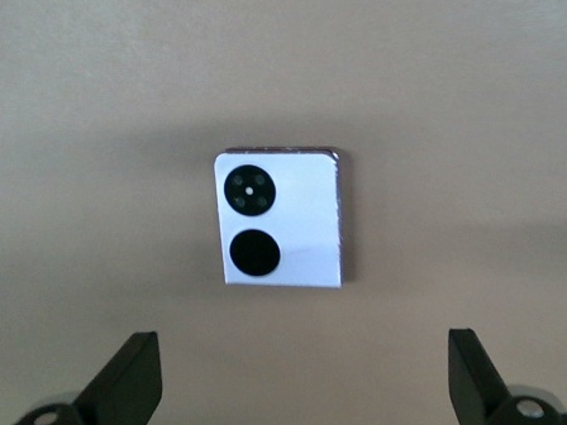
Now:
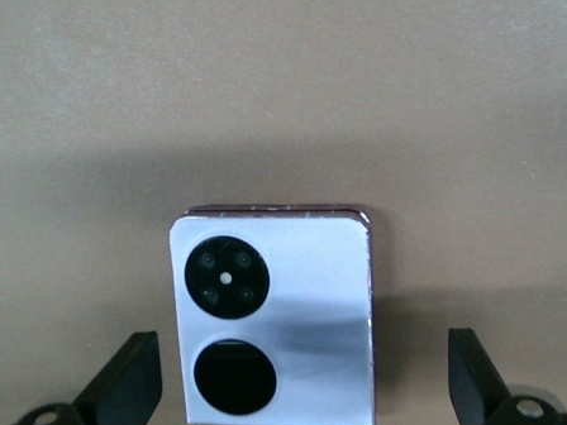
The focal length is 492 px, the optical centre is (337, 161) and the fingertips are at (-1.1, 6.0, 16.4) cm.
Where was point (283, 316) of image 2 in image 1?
[284, 215]
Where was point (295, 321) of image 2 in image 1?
[291, 219]
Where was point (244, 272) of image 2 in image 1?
[261, 187]
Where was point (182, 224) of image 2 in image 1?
[222, 158]
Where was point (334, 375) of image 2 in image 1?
[315, 252]
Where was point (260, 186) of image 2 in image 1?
[271, 136]
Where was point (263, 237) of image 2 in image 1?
[272, 165]
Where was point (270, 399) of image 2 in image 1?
[276, 265]
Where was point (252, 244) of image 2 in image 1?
[265, 170]
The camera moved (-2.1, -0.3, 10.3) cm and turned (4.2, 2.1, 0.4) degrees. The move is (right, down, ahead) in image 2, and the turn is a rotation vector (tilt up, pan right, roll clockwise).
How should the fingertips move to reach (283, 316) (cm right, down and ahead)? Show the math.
Same point in image 1: (284, 215)
Lens distortion: small
Without the rotation = (284, 215) rotated by (-4.2, -2.1, -0.4) degrees = (266, 253)
Parallax in y = 253 - 316 = -63 px
Pixels from centre = 253 - 161 = 92 px
Depth = (focal length · move down - pixels from centre · move ahead) / parallax = (492 · (-0.3) - 92 · 10.3) / (-63) = (-147.6 - 947.6) / (-63) = -1095.2 / (-63) = 17.4 cm
Right of the camera = (x - centre x) · depth / focal length = (283 - 337) · 17.4 / 492 = -1.9 cm
Down from the camera = (y - centre y) · depth / focal length = (316 - 161) · 17.4 / 492 = 5.5 cm
Offset = (right, down, depth) - fingertips = (-1.9, 5.5, 17.4) - (-1.1, 6.0, 16.4) = (-0.8, -0.5, 1.0) cm
Would the fingertips close on that exact spot? maybe
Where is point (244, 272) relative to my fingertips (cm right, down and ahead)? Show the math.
Same point in image 1: (261, 187)
Lens distortion: small
Without the rotation = (261, 187) rotated by (-4.2, -2.1, -0.4) degrees = (242, 224)
Parallax in y = 224 - 272 = -48 px
Pixels from centre = 224 - 161 = 63 px
Depth = (focal length · move down - pixels from centre · move ahead) / parallax = (492 · (-0.3) - 63 · 10.3) / (-48) = (-147.6 - 648.9) / (-48) = -796.5 / (-48) = 16.6 cm
Right of the camera = (x - centre x) · depth / focal length = (244 - 337) · 16.6 / 492 = -3.1 cm
Down from the camera = (y - centre y) · depth / focal length = (272 - 161) · 16.6 / 492 = 3.7 cm
Offset = (right, down, depth) - fingertips = (-3.1, 3.7, 16.6) - (-1.1, 6.0, 16.4) = (-2.0, -2.3, 0.2) cm
Would the fingertips close on that exact spot? no
